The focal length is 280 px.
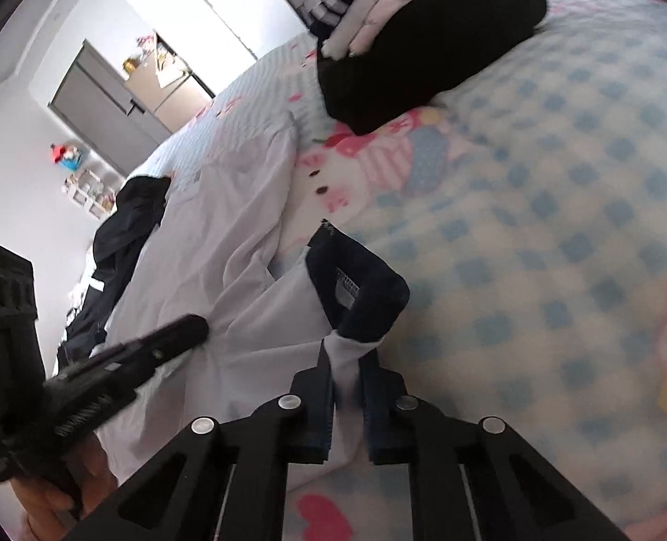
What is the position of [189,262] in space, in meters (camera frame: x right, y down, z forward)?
(-0.151, -0.009, 0.268)

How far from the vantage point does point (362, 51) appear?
0.732ft

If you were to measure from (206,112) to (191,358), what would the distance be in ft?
3.755

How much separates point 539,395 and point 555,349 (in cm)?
1.9

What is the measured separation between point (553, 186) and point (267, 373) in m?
0.175

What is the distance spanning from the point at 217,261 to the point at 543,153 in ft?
0.747

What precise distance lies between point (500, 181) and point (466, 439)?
0.139 metres

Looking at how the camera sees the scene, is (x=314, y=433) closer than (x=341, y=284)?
Yes

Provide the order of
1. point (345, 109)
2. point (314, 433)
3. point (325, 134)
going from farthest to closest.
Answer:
point (325, 134) > point (345, 109) > point (314, 433)

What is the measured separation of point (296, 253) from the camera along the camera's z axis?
0.670ft

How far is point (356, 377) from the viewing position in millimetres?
99

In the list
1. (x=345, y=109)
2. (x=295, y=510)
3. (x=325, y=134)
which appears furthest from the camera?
(x=325, y=134)

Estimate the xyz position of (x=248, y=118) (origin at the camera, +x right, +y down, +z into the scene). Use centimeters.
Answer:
(-18.2, -32.3, 51.7)

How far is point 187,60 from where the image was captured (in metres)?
1.381

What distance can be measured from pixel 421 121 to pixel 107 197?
9.950 ft

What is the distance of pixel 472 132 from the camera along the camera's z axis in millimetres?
173

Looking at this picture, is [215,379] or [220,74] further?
[220,74]

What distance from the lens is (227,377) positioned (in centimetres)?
14.0

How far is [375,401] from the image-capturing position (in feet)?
0.264

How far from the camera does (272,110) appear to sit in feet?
1.480

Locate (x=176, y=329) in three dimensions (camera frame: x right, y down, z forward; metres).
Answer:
(-0.087, 0.032, 0.136)

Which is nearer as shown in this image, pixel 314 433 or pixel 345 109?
pixel 314 433

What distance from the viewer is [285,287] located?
14.2cm
